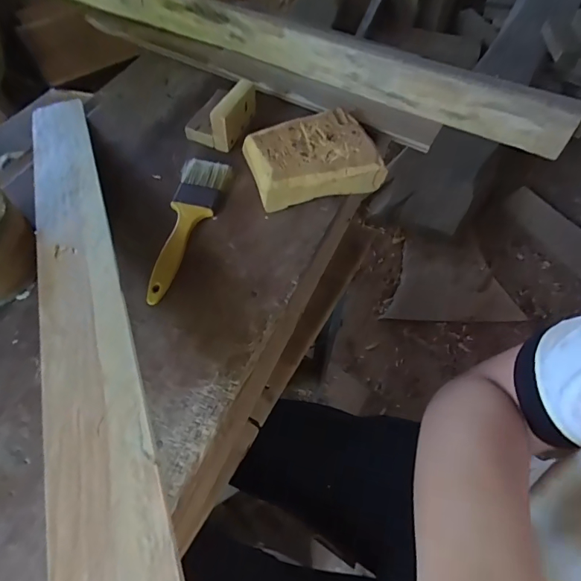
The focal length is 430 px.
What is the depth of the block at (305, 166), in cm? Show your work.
Opposite edges: (252, 175), (374, 144)
Real size across the line of sight ~ 13.8 cm
Apparent size = sqrt((374 - 252)**2 + (175 - 144)**2) = 126 px
Distance from the camera = focal length * real size / apparent size = 430 * 13.8 / 126 = 47.1 cm
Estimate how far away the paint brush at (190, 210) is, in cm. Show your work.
Opposite edges: (204, 159), (153, 305)
Real size across the line of sight ~ 15.9 cm
Apparent size = sqrt((204 - 153)**2 + (305 - 159)**2) = 155 px
Distance from the camera = focal length * real size / apparent size = 430 * 15.9 / 155 = 44.1 cm
